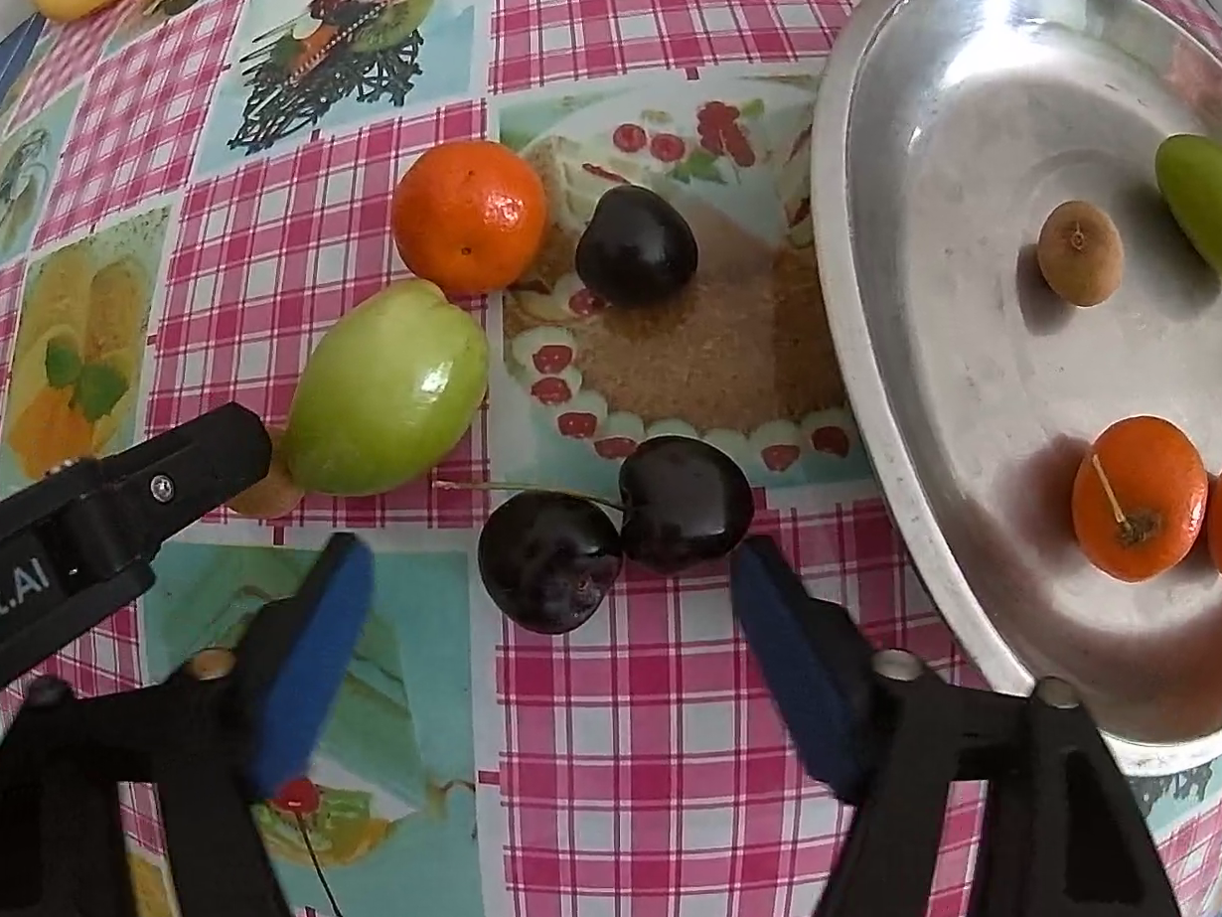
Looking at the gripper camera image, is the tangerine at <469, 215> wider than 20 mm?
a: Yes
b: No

a

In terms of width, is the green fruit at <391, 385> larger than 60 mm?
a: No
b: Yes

a

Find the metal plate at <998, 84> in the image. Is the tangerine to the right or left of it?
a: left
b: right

a

